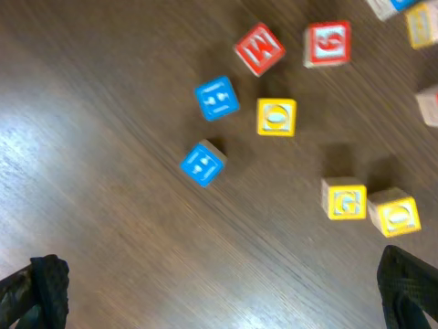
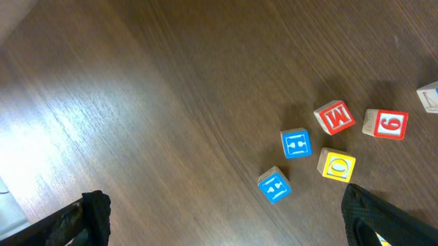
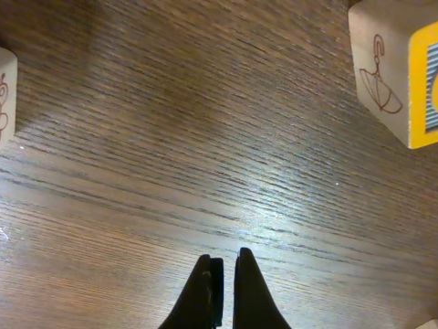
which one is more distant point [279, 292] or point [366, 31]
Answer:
point [279, 292]
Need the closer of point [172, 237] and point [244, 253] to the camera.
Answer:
point [244, 253]
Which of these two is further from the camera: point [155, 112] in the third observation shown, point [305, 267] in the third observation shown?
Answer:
point [305, 267] in the third observation shown
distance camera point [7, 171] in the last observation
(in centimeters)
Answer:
approx. 10.9 cm
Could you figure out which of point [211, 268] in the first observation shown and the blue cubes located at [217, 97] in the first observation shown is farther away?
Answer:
point [211, 268] in the first observation shown
